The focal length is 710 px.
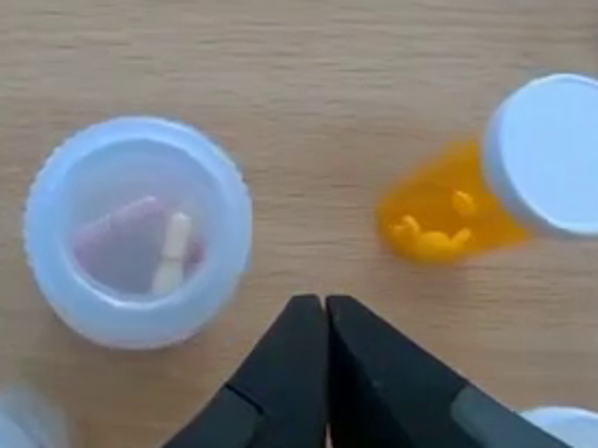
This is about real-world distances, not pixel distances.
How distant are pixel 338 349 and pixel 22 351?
0.279 feet

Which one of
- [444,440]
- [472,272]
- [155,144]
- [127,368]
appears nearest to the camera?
[444,440]

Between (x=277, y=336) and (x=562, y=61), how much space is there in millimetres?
132

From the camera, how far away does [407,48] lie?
0.579ft

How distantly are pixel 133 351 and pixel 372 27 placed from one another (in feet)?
0.32

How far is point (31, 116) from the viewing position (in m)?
0.15

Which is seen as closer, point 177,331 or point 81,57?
point 177,331

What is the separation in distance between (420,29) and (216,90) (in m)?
0.06

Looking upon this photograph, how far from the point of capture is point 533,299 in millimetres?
172

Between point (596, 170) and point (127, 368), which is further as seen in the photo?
point (127, 368)

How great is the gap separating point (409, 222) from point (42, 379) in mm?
84

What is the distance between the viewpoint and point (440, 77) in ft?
0.58

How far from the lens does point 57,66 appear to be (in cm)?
15.6

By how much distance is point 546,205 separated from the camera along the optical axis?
0.11m

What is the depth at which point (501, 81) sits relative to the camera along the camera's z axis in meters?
0.18

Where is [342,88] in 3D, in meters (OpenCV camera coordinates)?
(0.010, -0.033, 0.171)

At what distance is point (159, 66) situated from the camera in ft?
0.53

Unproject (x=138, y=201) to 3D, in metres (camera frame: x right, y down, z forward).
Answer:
(-0.022, -0.003, 0.095)

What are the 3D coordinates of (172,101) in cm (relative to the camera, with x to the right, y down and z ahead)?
(-2.9, -2.8, 16.1)

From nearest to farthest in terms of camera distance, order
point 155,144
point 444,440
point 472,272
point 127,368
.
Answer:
point 444,440
point 155,144
point 127,368
point 472,272

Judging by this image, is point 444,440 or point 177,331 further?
point 177,331

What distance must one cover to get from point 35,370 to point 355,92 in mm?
97

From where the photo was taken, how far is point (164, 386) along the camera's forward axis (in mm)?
150
